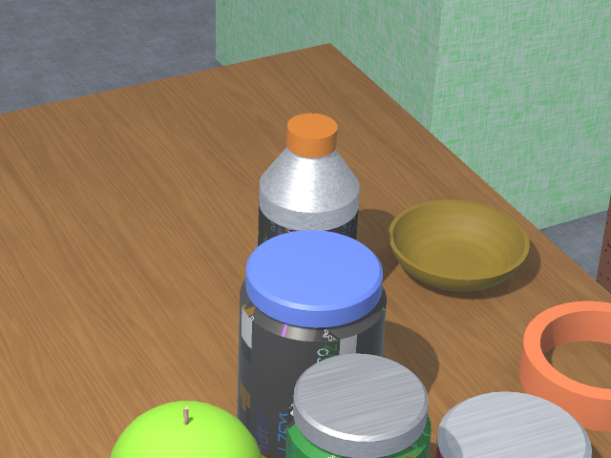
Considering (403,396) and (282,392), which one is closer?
(403,396)

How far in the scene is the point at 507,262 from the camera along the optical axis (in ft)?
3.526

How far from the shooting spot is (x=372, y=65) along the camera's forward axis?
2557 millimetres

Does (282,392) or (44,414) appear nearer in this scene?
(282,392)

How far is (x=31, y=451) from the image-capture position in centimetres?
91.9

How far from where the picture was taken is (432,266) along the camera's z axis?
1077 millimetres

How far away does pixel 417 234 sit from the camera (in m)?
1.096

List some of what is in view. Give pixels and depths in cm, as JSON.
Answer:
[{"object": "jar", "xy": [302, 321], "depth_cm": 85.9}]

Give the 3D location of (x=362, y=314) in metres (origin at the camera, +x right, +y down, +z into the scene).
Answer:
(0.030, 0.046, 0.869)

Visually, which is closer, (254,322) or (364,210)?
(254,322)

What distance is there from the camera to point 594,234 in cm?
268.0

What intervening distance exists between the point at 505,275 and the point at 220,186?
0.753ft

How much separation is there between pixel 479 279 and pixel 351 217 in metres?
0.104

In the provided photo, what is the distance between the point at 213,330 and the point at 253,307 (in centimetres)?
14.4

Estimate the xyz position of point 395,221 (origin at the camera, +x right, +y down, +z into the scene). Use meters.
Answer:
(0.060, -0.005, 1.081)

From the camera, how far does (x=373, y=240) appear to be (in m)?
1.106

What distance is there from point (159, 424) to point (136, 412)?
0.402 feet

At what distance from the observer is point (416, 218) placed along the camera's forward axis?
1.097m
